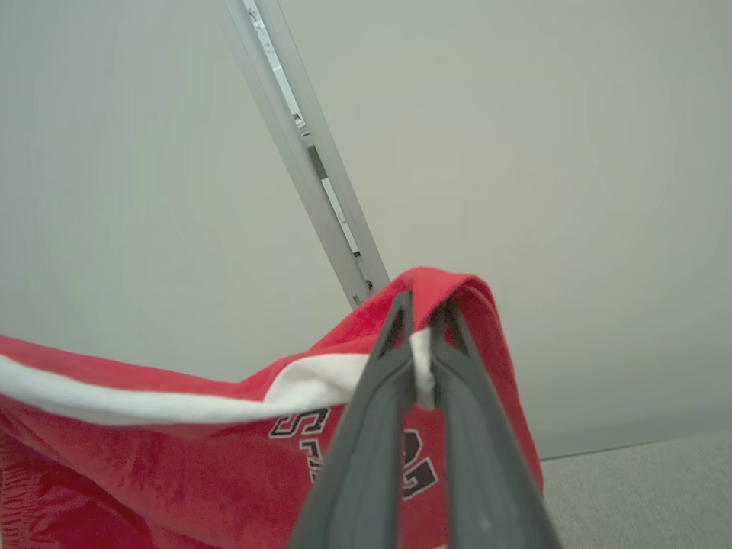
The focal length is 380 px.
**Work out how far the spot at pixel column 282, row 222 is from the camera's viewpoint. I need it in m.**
0.629 m.

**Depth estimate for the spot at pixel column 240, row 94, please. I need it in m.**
0.565 m.

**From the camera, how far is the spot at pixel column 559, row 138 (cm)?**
48.1 cm.

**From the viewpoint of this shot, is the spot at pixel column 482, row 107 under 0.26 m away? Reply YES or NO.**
NO.

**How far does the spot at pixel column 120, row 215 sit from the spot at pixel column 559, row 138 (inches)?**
28.6 in.

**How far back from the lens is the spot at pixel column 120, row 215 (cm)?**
70.0 cm.

